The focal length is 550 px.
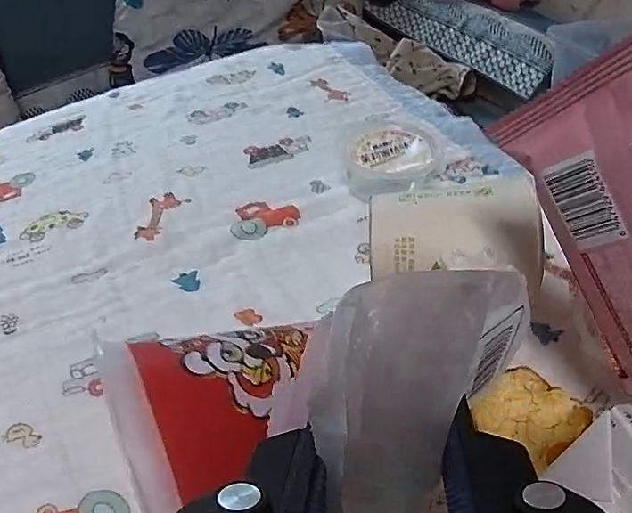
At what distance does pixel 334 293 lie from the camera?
297 millimetres

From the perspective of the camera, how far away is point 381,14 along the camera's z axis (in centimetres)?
127.5

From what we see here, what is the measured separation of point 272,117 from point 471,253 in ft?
0.851

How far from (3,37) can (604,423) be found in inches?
47.84

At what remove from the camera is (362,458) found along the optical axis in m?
0.100

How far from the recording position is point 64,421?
23.4cm

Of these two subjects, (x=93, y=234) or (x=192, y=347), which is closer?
(x=192, y=347)

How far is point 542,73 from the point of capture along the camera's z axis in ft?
3.141

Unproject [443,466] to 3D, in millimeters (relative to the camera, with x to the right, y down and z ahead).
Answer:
(24, 42, 101)

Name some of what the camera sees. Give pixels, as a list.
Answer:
- clear plastic bag [395,364]

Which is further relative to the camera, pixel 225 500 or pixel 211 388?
pixel 211 388

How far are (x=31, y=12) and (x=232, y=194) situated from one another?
0.938 meters

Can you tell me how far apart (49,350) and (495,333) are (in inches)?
9.43

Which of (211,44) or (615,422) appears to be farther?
(211,44)

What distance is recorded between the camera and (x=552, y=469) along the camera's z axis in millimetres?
143

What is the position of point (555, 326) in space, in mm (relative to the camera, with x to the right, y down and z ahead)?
(129, 38, 276)

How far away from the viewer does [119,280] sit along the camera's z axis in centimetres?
30.5

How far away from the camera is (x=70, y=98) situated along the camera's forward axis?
1.075m
